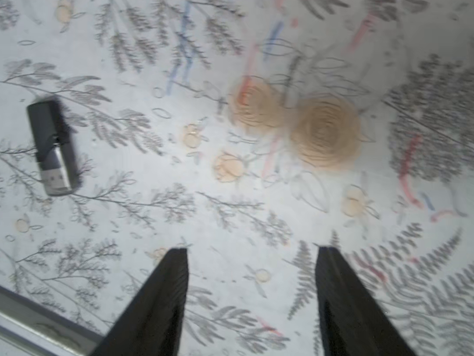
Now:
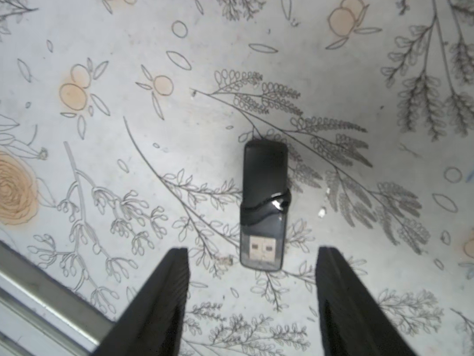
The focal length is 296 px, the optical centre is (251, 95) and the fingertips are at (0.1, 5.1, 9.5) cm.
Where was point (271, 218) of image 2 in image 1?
[52, 152]
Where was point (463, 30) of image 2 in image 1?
[127, 0]
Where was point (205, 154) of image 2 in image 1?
[13, 123]
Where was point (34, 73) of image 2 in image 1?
out of view
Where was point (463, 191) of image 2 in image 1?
[168, 102]
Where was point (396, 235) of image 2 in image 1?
[142, 146]
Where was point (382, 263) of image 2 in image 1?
[143, 170]
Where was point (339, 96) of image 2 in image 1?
[77, 60]
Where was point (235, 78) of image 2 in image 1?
[16, 66]
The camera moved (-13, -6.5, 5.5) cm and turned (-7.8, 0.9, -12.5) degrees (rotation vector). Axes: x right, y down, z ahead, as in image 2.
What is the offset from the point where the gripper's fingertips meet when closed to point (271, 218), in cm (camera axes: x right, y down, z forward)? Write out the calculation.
Same point in image 1: (52, 152)
Lens distortion: small
Corrected for the turn = (52, 152) rotated by (7.8, -0.9, 12.5) degrees = (43, 67)
Shift in x = 43 - 271 = -228 px
Pixels from centre = 43 - 251 = -208 px
Depth = (focal length * move right - pixels from centre * move ahead) / shift = (296 * (-13) - (-208) * 5.5) / (-228) = (-3848 - (-1144)) / (-228) = -2704 / (-228) = 11.9 cm
Right of the camera ≈ 0.8 cm
Down from the camera ≈ 4.6 cm
From the fingertips = (right, down, depth) - fingertips = (0.8, 4.6, 11.9) - (0.1, 5.1, 9.5) = (0.7, -0.5, 2.4) cm
If I closed now, would that point be between the fingertips? no
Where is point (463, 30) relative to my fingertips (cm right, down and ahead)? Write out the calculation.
Same point in image 1: (127, 0)
Lens distortion: small
Corrected for the turn = (127, 0) rotated by (7.8, -0.9, 12.5) degrees = (143, -75)
Shift in x = 143 - 463 = -320 px
Pixels from centre = 143 - 251 = -108 px
Depth = (focal length * move right - pixels from centre * move ahead) / shift = (296 * (-13) - (-108) * 5.5) / (-320) = (-3848 - (-594)) / (-320) = -3254 / (-320) = 10.2 cm
Right of the camera = (x - centre x) * depth / focal length = (463 - 251) * 10.2 / 296 = 7.3 cm
Down from the camera = (y - centre y) * depth / focal length = (30 - 95) * 10.2 / 296 = -2.2 cm
From the fingertips = (right, down, depth) - fingertips = (7.3, -2.2, 10.2) - (0.1, 5.1, 9.5) = (7.2, -7.3, 0.7) cm
If I closed now, would that point be between the fingertips? no
